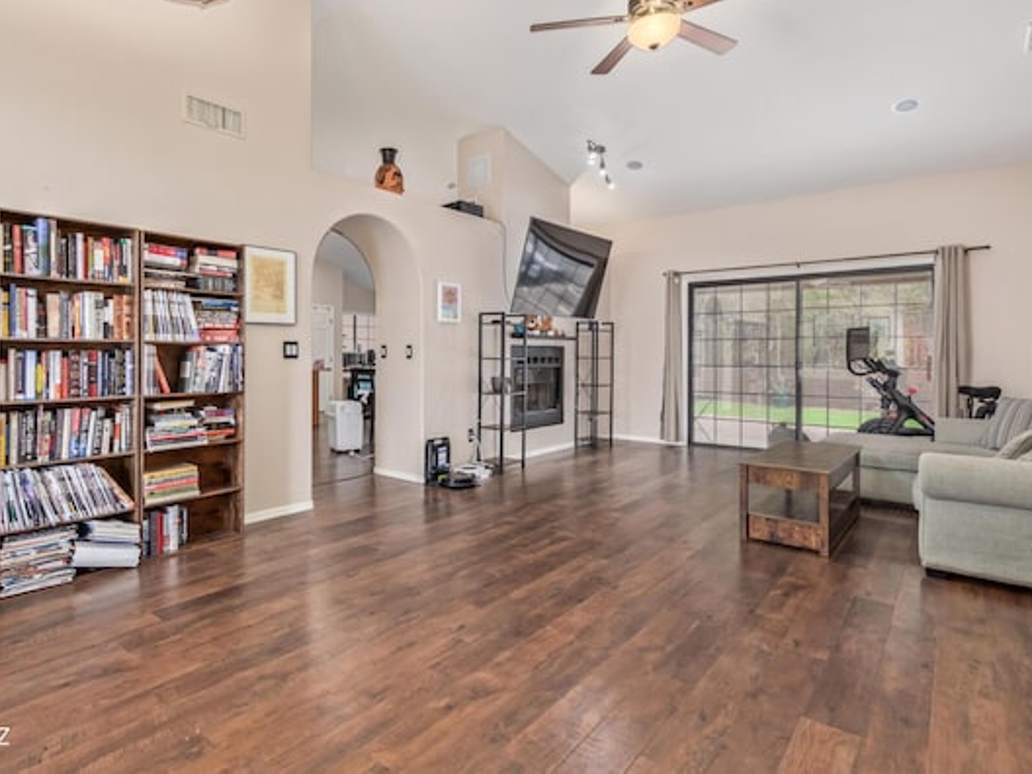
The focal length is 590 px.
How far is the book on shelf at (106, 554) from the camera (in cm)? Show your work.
Edges: (72, 553), (141, 556)
Actual size ≈ 36.5 cm
Size in pixels = √((141 − 72)² + (556 − 553)²) = 69 px
Depth = focal length × actual size ÷ size in pixels = 590 × 36.5 ÷ 69 = 312.1 cm
